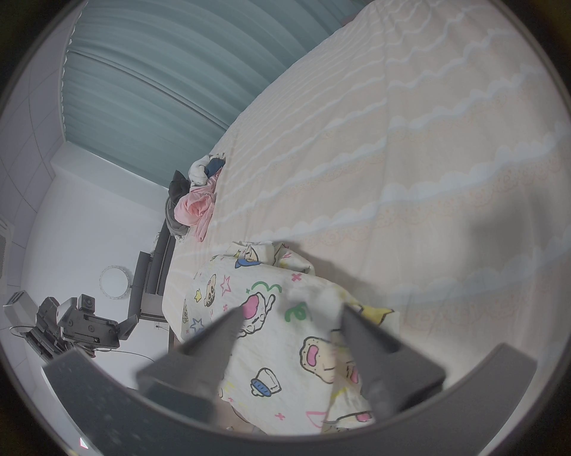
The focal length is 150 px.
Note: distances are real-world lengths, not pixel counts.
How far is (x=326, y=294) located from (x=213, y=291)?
15.1 centimetres

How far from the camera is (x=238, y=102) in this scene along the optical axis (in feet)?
3.705

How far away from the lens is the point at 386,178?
12.3cm

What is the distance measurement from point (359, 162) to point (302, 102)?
28.7cm

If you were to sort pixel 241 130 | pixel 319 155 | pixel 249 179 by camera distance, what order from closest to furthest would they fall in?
pixel 319 155 < pixel 249 179 < pixel 241 130

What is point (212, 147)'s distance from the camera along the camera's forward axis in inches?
61.41

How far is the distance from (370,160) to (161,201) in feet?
9.246

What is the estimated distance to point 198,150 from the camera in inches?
62.04

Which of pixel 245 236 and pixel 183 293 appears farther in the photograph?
pixel 183 293

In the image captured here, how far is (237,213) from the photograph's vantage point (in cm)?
32.3

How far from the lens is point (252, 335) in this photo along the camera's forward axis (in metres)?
0.109

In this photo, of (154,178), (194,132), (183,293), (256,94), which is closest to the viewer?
(183,293)

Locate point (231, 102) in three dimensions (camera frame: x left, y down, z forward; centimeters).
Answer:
(49.5, -115.6, 112.7)

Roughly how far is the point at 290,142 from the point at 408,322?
1.011 feet

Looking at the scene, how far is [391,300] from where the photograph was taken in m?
0.091

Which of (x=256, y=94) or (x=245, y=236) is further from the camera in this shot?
(x=256, y=94)

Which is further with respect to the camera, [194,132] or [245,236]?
[194,132]

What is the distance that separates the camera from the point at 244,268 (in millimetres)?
148

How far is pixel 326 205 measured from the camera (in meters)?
0.165

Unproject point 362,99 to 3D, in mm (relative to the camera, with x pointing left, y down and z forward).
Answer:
(-116, -193, 172)

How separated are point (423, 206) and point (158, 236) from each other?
2.797 metres

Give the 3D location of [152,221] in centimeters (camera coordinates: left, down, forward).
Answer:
(206.3, -10.1, 192.7)

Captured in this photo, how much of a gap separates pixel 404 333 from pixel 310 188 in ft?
0.580
